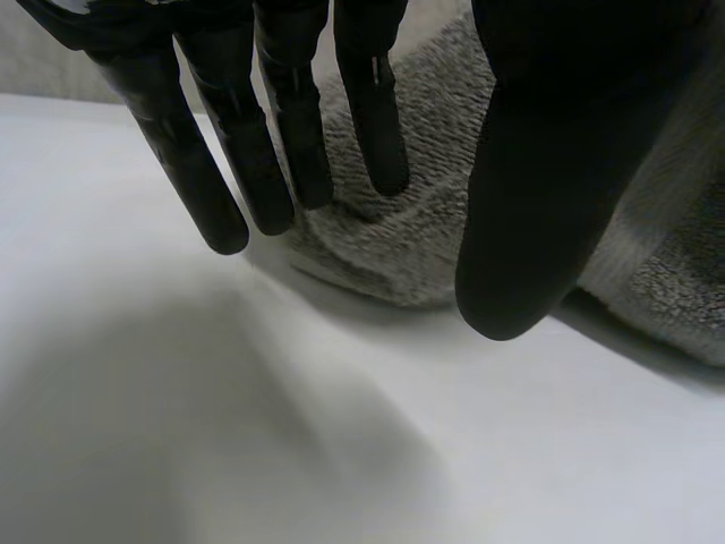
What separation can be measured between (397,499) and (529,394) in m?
0.163

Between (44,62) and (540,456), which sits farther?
(44,62)

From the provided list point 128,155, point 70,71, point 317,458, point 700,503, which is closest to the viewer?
point 317,458

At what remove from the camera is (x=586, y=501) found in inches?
11.79

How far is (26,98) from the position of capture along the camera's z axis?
53.6 cm

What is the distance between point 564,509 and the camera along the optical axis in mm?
289

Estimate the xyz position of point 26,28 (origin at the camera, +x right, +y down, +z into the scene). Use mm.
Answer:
(-395, -289, 518)

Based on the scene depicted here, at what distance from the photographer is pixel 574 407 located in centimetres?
37.1

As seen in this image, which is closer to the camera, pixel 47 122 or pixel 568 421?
pixel 568 421

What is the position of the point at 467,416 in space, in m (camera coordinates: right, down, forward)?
(0.075, 0.102, 0.323)

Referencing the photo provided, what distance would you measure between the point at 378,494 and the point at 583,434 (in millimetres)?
192

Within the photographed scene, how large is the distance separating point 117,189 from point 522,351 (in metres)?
0.389

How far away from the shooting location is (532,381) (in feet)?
1.240

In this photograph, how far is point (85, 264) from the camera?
0.306 meters

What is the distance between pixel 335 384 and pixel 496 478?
122 millimetres

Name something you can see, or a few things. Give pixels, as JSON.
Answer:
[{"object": "towel", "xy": [395, 239]}]

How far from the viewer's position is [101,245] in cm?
32.6

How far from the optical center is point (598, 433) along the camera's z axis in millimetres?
357
